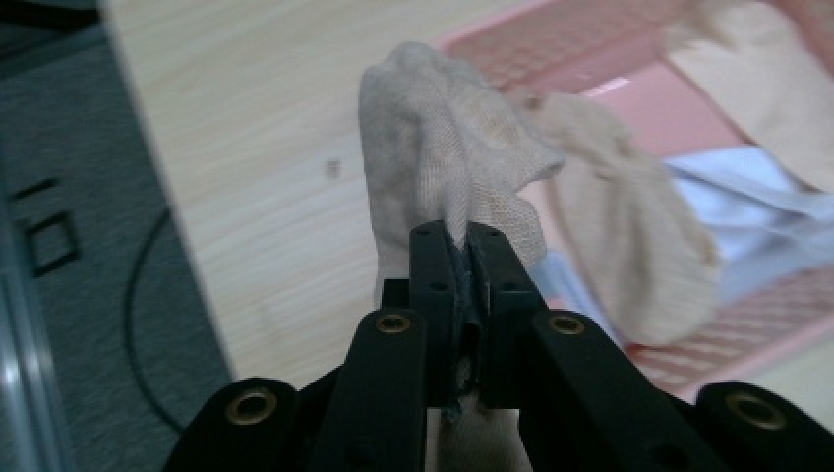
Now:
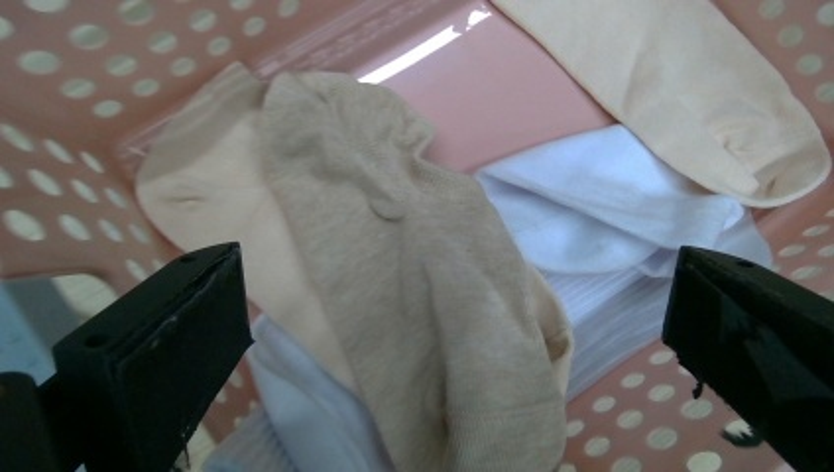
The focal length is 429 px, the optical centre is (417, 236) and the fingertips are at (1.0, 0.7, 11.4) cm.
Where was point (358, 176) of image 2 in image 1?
[590, 152]
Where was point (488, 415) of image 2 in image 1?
[672, 276]
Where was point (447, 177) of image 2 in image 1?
[644, 158]
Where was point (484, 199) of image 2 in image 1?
[664, 173]
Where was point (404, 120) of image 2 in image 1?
[616, 125]
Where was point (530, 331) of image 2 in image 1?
[693, 247]
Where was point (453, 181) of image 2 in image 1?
[648, 161]
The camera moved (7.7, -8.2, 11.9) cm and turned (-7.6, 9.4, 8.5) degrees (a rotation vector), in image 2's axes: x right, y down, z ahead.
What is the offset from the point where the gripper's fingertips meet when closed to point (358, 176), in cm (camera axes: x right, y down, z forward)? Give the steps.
Same point in image 1: (590, 152)
Lens distortion: small
Corrected for the turn = (590, 152) rotated by (7.6, -9.4, -8.5) degrees = (500, 77)
Shift in x = 500 − 358 = 142 px
Pixels from centre = 500 − 417 = 83 px
Depth = (focal length × move right − pixels from centre × move ahead) ÷ shift = (429 × 7.7 − 83 × 11.9) ÷ 142 = (3303.3 − 987.7) ÷ 142 = 2315.6 ÷ 142 = 16.3 cm
Right of the camera = (x − centre x) × depth ÷ focal length = (358 − 417) × 16.3 ÷ 429 = -2.2 cm
Down from the camera = (y − centre y) × depth ÷ focal length = (176 − 236) × 16.3 ÷ 429 = -2.3 cm
From the fingertips = (right, down, depth) − fingertips = (-2.2, -2.3, 16.3) − (1.0, 0.7, 11.4) = (-3.2, -3.0, 4.9) cm
Would closing now pinch that exact spot? no
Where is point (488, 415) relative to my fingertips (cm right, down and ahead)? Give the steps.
Same point in image 1: (672, 276)
Lens distortion: small
Corrected for the turn = (672, 276) rotated by (7.6, -9.4, -8.5) degrees = (584, 188)
Shift in y = 188 − 415 = -227 px
Pixels from centre = 188 − 236 = -48 px
Depth = (focal length × move down − pixels from centre × move ahead) ÷ shift = (429 × (-8.2) − (-48) × 11.9) ÷ (-227) = (-3517.8 − (-571.2)) ÷ (-227) = -2946.6 ÷ (-227) = 13.0 cm
Right of the camera = (x − centre x) × depth ÷ focal length = (488 − 417) × 13.0 ÷ 429 = 2.2 cm
Down from the camera = (y − centre y) × depth ÷ focal length = (415 − 236) × 13.0 ÷ 429 = 5.4 cm
From the fingertips = (right, down, depth) − fingertips = (2.2, 5.4, 13.0) − (1.0, 0.7, 11.4) = (1.2, 4.7, 1.6) cm
Would closing now pinch that exact spot? no
